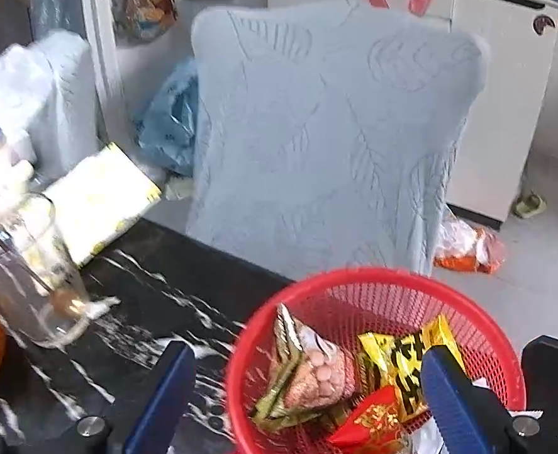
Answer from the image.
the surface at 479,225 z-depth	155.2 centimetres
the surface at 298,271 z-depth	58.1 centimetres
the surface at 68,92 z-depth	46.5 centimetres
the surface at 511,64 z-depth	112.3 centimetres
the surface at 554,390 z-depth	9.7 centimetres
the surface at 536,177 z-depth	189.9 centimetres
